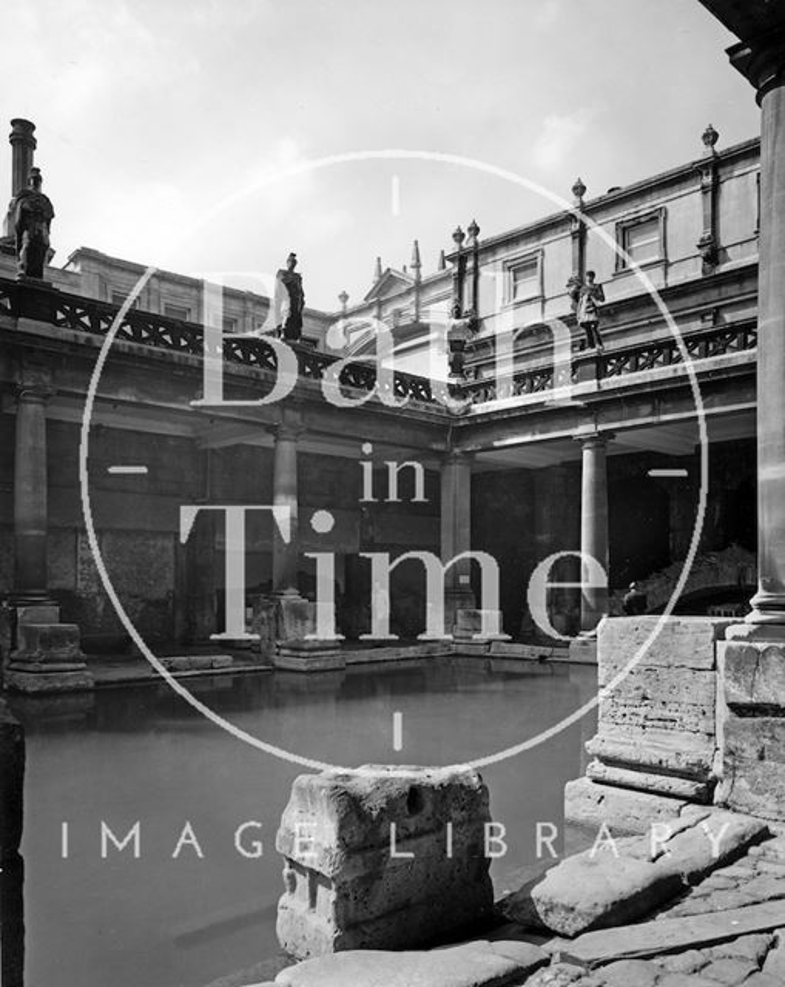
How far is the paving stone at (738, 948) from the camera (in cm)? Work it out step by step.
Edge pixels: (710, 950), (774, 943)
Physical span ≈ 24.7 cm
Span in pixels = √((774 - 710)² + (950 - 943)²) = 64 px
Focal length ≈ 840 px
Distance from the camera = focal length · physical span / span in pixels = 840 · 24.7 / 64 = 324.2 cm
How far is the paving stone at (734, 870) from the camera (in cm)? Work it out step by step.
Edge pixels: (720, 877), (750, 863)
Physical span ≈ 16.4 cm
Span in pixels = √((750 - 720)² + (877 - 863)²) = 33 px
Distance from the camera = focal length · physical span / span in pixels = 840 · 16.4 / 33 = 417.5 cm
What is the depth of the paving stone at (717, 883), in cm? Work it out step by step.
Edge pixels: (696, 888), (737, 882)
Physical span ≈ 19.8 cm
Span in pixels = √((737 - 696)² + (888 - 882)²) = 41 px
Distance from the camera = focal length · physical span / span in pixels = 840 · 19.8 / 41 = 405.7 cm
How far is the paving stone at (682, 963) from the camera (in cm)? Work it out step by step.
Edge pixels: (662, 967), (710, 957)
Physical span ≈ 18.1 cm
Span in pixels = √((710 - 662)² + (967 - 957)²) = 49 px
Distance from the camera = focal length · physical span / span in pixels = 840 · 18.1 / 49 = 310.3 cm
